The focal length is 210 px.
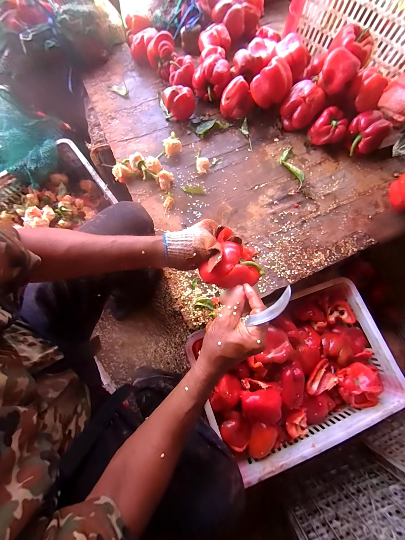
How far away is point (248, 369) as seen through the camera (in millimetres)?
572

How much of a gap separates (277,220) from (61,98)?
97.1cm

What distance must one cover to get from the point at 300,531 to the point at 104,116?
128.1cm

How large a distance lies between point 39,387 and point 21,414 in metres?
0.117

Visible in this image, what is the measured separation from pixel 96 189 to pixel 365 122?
34.38 inches

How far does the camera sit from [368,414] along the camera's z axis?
0.544m

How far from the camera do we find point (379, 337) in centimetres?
57.6

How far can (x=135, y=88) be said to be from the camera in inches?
27.59

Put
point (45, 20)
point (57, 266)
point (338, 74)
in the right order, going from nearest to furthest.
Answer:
point (57, 266) → point (338, 74) → point (45, 20)

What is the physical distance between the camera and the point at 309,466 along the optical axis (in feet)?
2.437

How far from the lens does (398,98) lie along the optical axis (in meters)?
0.472

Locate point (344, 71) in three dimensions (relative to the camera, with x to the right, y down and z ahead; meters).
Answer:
(0.354, -0.494, 0.532)

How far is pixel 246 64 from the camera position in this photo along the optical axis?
61.4 centimetres

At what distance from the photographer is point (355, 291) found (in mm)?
613

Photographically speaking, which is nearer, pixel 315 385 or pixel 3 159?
pixel 315 385

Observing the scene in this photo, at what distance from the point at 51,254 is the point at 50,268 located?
0.080 ft

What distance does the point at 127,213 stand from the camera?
46.0cm

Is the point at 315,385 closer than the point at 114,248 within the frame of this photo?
No

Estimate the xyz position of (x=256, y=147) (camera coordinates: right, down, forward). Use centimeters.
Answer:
(16.2, -36.5, 63.9)

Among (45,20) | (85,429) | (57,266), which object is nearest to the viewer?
(57,266)

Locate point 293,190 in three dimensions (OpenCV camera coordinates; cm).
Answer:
(25.6, -22.3, 60.2)

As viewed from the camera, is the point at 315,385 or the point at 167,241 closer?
the point at 167,241

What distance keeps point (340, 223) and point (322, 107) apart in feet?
1.095
